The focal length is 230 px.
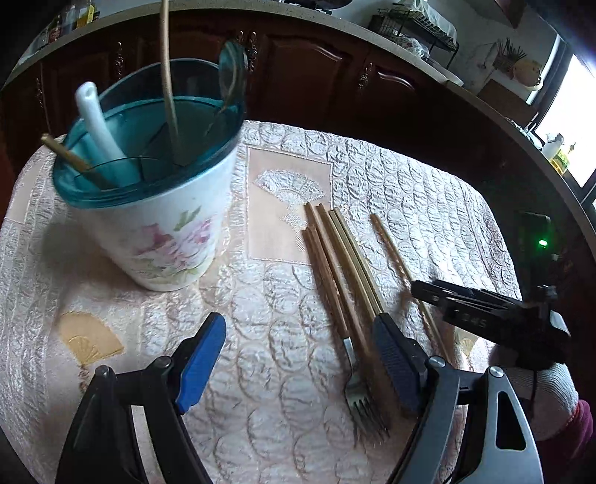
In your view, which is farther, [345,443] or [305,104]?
[305,104]

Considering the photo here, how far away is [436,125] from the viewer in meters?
0.722

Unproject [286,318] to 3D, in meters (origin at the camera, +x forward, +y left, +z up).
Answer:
(0.177, 0.009, -0.050)

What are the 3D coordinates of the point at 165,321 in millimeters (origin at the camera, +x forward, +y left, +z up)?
(148, 101, -50)

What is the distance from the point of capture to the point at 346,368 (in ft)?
0.544

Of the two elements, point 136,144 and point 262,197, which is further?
point 262,197

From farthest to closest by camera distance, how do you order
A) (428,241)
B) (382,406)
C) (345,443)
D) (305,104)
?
(305,104) → (428,241) → (382,406) → (345,443)

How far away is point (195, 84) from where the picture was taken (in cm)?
11.4

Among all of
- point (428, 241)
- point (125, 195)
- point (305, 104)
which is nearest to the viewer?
point (125, 195)

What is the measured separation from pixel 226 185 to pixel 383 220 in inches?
8.43

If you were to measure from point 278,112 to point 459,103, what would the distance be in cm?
72.9

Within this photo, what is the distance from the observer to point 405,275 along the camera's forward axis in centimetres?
23.9

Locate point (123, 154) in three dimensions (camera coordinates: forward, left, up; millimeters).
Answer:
(109, 117, 68)

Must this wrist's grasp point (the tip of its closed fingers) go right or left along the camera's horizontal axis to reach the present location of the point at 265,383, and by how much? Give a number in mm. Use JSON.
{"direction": "left", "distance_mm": 23}

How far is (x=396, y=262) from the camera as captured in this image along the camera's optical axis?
246 millimetres

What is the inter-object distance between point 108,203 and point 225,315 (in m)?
0.120

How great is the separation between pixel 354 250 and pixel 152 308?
19.7 cm

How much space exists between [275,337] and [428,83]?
3.481 feet

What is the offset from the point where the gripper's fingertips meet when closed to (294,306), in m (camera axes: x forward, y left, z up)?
(0.054, 0.003, -0.007)

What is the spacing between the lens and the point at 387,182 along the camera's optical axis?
0.284m

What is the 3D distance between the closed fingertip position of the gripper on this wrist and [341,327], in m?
0.068

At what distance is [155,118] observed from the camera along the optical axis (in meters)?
0.118

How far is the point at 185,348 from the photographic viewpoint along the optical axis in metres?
0.081

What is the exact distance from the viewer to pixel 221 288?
175 millimetres

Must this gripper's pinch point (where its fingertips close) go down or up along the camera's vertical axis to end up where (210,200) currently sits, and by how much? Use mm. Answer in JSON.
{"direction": "up", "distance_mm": 64}

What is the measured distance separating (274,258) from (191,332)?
9.6 cm

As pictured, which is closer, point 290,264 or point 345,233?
point 290,264
